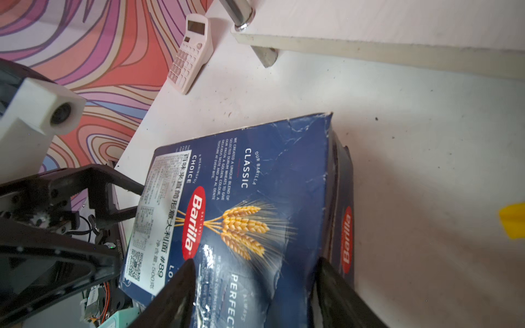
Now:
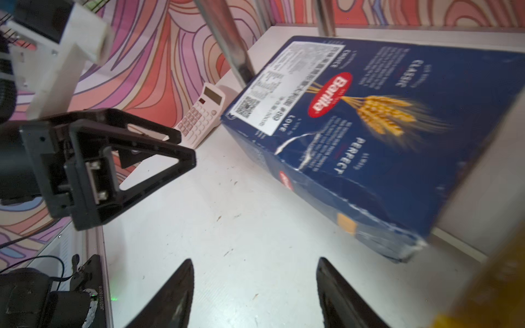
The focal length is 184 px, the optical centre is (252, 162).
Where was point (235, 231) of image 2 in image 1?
hidden
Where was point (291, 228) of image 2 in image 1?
hidden
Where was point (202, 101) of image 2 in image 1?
[187, 39]
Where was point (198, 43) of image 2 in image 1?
out of view
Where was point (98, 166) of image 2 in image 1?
moved
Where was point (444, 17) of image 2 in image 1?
out of view
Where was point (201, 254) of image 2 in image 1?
hidden
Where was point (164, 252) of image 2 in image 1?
hidden
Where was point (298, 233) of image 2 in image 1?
hidden
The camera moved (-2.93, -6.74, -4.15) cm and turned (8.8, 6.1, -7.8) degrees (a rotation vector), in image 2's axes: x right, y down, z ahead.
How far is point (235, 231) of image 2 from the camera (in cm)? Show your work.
In image 1: hidden, so can't triangulate
Depth ≈ 28.7 cm
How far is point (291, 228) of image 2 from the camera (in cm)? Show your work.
In image 1: hidden, so can't triangulate
Depth ≈ 25.2 cm
